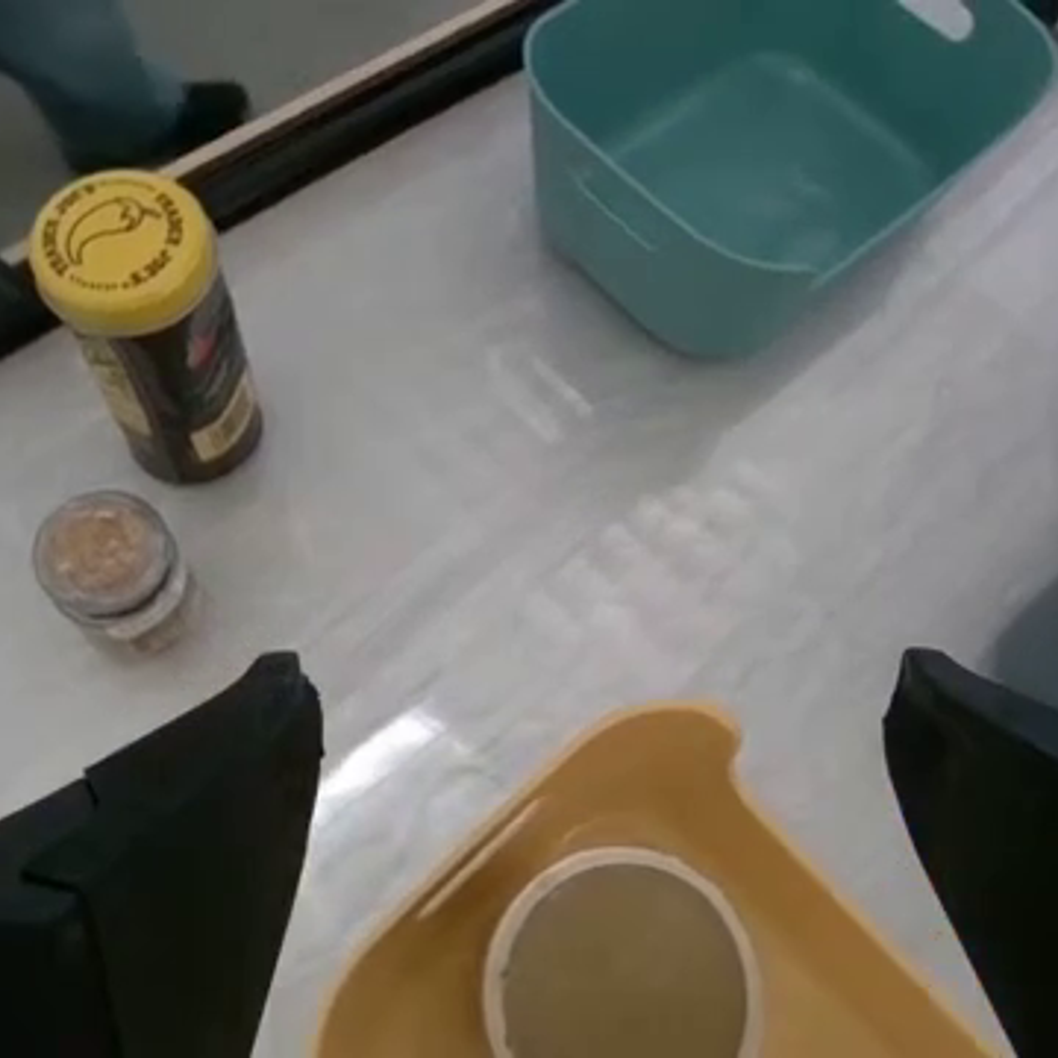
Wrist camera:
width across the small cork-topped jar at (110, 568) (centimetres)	3.8
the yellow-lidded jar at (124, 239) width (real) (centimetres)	4.7
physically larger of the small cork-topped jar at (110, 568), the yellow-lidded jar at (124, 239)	yellow-lidded jar
